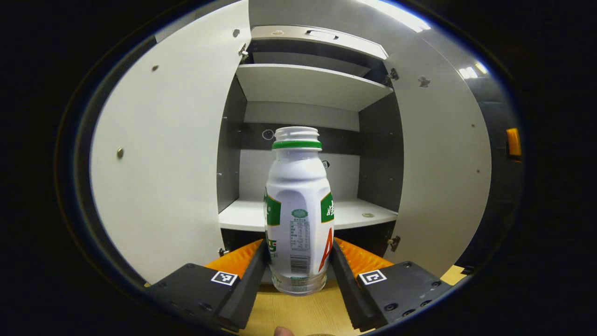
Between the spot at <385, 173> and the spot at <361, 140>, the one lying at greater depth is the spot at <361, 140>.
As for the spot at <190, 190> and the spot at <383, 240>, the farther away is the spot at <383, 240>.
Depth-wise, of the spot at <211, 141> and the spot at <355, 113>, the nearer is the spot at <211, 141>.
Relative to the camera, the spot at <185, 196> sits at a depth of 16 cm.
